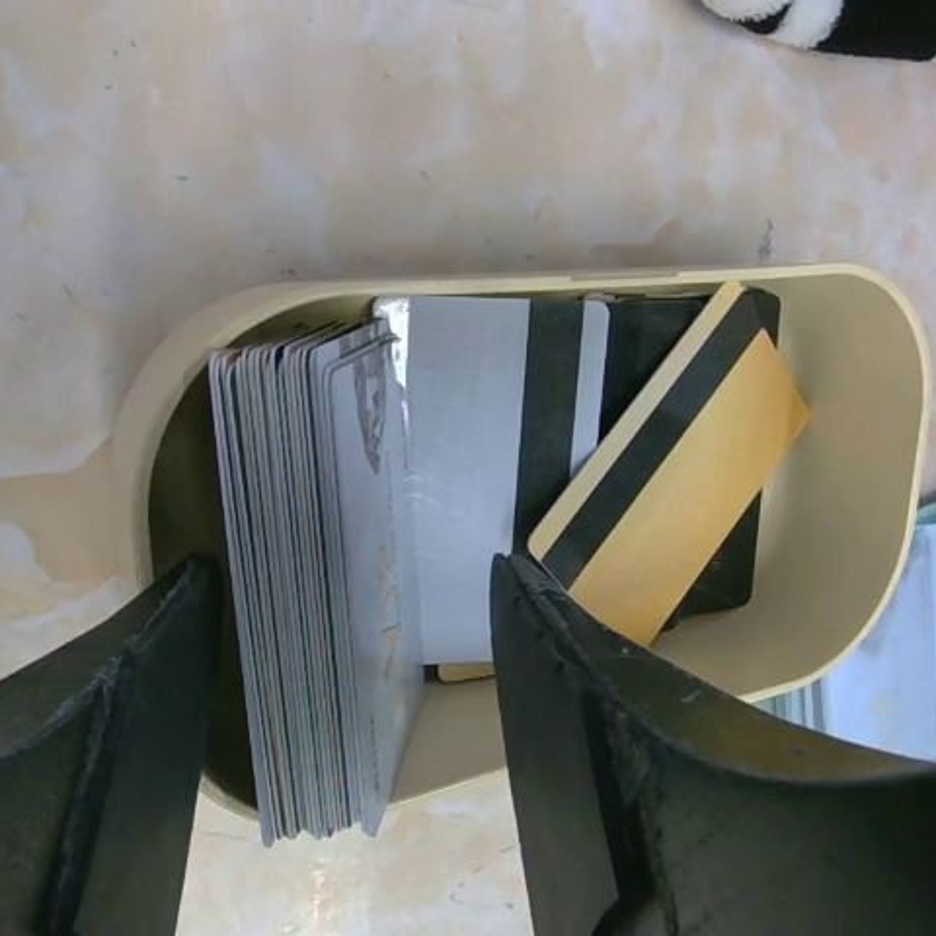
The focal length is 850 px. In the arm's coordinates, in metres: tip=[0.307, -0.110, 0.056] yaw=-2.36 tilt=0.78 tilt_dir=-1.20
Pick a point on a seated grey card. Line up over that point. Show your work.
Seated grey card: at (496, 355)
Going straight down, the gripper lands at: (353, 577)
Offset right in the image ≈ 0.044 m
Offset up in the image ≈ 0.038 m
Image right, in the arm's axes = (cos(yaw), sin(yaw)) = (cos(-2.36), sin(-2.36)) = (-0.710, -0.704)
Image up, in the arm's axes = (-sin(yaw), cos(yaw)) = (0.704, -0.710)
Move = offset right * image right + offset up * image up = 0.044 * (-0.710, -0.704) + 0.038 * (0.704, -0.710) = (-0.004, -0.058) m
Target = tip + move = (0.307, -0.110) + (-0.004, -0.058) = (0.303, -0.168) m
Distance to move = sqrt((-0.004)^2 + (-0.058)^2) = 0.058 m
Already lined up (within 0.02 m)? 0.058 >= 0.02, so no
